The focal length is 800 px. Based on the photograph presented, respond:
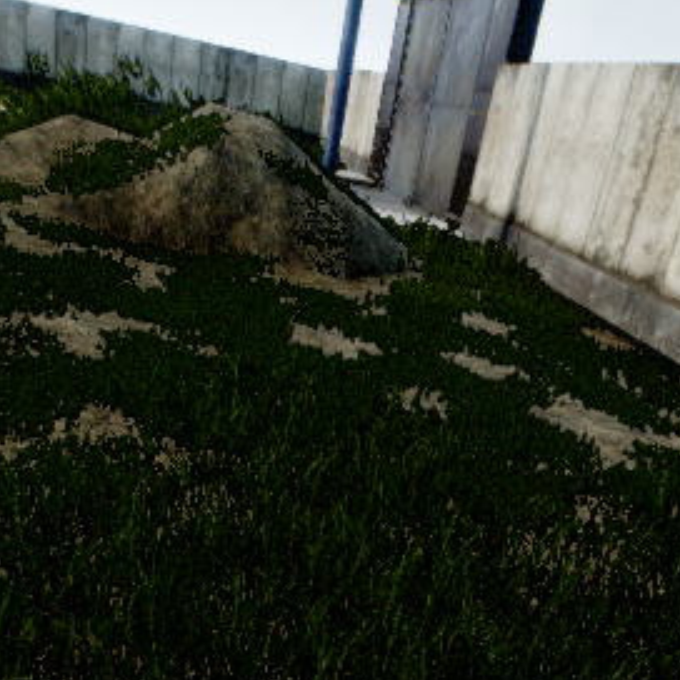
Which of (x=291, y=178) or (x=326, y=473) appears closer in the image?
(x=326, y=473)

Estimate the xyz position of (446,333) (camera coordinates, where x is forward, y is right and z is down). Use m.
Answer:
(9.89, 1.33, -0.04)

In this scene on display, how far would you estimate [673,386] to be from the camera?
9.49 metres

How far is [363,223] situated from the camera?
1330cm

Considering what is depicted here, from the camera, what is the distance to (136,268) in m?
10.1

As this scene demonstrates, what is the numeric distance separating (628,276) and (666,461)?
5804 millimetres

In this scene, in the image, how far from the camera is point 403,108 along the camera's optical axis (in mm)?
26786

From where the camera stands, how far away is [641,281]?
1170cm

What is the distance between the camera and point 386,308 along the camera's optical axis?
10.8 meters

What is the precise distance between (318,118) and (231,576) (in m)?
38.9

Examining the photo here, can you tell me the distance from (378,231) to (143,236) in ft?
13.1

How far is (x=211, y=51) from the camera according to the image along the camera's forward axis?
39.3 meters

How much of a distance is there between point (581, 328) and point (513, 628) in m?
9.17

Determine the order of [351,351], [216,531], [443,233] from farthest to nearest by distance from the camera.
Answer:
[443,233] → [351,351] → [216,531]

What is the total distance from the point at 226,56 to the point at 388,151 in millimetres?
14693

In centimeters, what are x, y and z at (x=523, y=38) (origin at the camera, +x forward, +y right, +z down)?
(1841, 404, -636)

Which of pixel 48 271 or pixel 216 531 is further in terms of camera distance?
pixel 48 271

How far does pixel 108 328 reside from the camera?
777 centimetres

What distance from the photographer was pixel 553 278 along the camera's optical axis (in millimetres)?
14349

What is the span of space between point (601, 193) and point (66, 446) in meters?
10.4

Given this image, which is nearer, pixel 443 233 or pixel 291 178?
pixel 291 178

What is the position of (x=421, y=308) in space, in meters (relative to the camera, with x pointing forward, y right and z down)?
(10.79, 1.11, -0.37)

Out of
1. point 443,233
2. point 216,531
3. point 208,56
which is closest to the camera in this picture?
point 216,531
